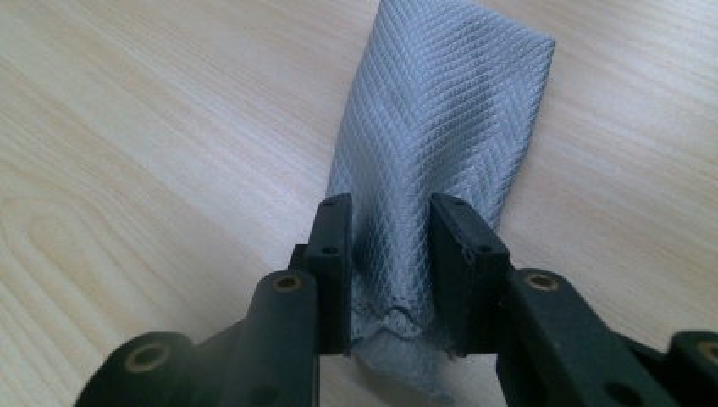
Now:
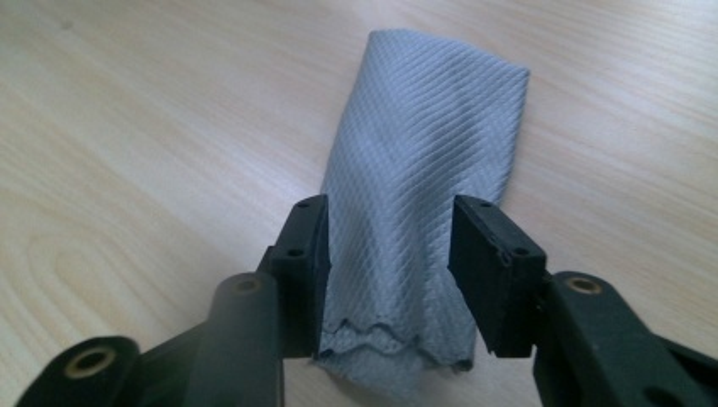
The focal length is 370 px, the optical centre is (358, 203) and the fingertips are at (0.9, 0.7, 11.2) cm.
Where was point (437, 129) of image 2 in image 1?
[455, 96]
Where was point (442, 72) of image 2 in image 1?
[461, 36]
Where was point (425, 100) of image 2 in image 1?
[443, 64]
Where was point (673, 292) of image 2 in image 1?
[697, 274]
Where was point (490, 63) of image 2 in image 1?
[512, 30]
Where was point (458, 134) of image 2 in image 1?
[475, 104]
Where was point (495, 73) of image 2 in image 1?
[518, 42]
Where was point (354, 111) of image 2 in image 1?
[366, 73]
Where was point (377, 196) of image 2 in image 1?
[391, 164]
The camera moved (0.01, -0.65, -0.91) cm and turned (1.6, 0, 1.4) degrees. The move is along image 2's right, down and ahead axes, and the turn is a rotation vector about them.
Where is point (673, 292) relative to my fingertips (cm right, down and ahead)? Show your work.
In image 1: (697, 274)
Lens distortion: small
Without the rotation = (697, 274) rotated by (-1.6, 0, -1.4) degrees = (701, 276)
Disparity in x = 701 - 673 = 28 px
Pixels from centre = 701 - 358 = 343 px
Depth = (focal length · move right - pixels from centre · move ahead) / disparity = (370 · 0.01 - 343 · (-0.91)) / 28 = (3.7 - (-312.13)) / 28 = 315.83 / 28 = 11.3 cm
Right of the camera = (x - centre x) · depth / focal length = (673 - 358) · 11.3 / 370 = 9.6 cm
Down from the camera = (y - centre y) · depth / focal length = (292 - 203) · 11.3 / 370 = 2.7 cm
From the fingertips = (right, down, depth) - fingertips = (9.6, 2.7, 11.3) - (0.9, 0.7, 11.2) = (8.7, 2.0, 0.1) cm
Between the fingers? no
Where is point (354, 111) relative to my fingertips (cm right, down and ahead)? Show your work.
In image 1: (366, 73)
Lens distortion: small
Without the rotation = (366, 73) rotated by (-1.6, 0, -1.4) degrees = (363, 84)
Disparity in y = 84 - 111 = -27 px
Pixels from centre = 84 - 203 = -119 px
Depth = (focal length · move down - pixels from centre · move ahead) / disparity = (370 · (-0.65) - (-119) · (-0.91)) / (-27) = (-240.5 - 108.29) / (-27) = -348.79 / (-27) = 12.9 cm
Right of the camera = (x - centre x) · depth / focal length = (354 - 358) · 12.9 / 370 = -0.1 cm
Down from the camera = (y - centre y) · depth / focal length = (111 - 203) · 12.9 / 370 = -3.2 cm
From the fingertips = (right, down, depth) - fingertips = (-0.1, -3.2, 12.9) - (0.9, 0.7, 11.2) = (-1.0, -3.9, 1.7) cm
Between the fingers? no
